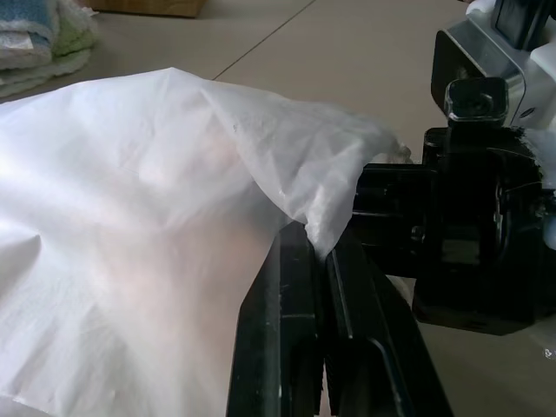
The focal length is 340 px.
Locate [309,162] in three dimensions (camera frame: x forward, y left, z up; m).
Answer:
(0.092, -0.008, 0.013)

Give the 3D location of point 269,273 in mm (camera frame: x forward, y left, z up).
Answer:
(68, 2, -12)

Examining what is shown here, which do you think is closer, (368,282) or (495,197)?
(368,282)

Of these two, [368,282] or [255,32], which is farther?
[255,32]

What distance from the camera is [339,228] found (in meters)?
0.080

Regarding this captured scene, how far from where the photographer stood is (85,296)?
0.346 ft

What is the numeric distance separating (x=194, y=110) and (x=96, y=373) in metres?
0.084

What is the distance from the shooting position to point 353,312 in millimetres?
61

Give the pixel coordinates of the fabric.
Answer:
(173, 218)

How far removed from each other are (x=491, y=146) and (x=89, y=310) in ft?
0.422

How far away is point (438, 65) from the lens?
0.429 ft

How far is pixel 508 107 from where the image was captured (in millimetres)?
101

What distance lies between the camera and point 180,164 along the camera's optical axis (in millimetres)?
113

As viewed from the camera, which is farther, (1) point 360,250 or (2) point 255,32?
(2) point 255,32

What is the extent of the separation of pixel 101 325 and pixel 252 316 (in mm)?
64

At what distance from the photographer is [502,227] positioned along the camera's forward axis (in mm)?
89

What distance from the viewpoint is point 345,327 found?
2.33 inches

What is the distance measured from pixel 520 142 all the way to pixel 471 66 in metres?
0.033
